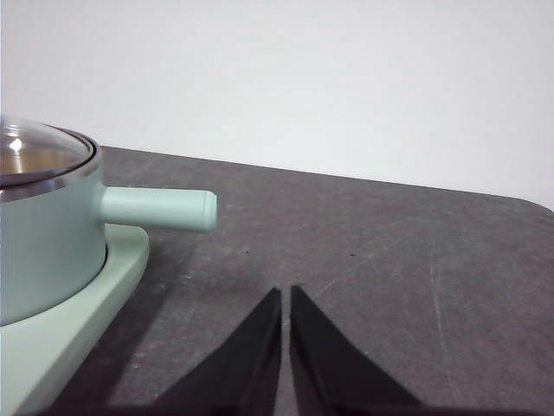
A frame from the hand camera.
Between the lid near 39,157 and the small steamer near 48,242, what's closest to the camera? The small steamer
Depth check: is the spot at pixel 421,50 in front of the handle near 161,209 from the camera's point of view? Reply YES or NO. NO
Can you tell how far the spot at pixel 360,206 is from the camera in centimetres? Roughly 61.2 centimetres
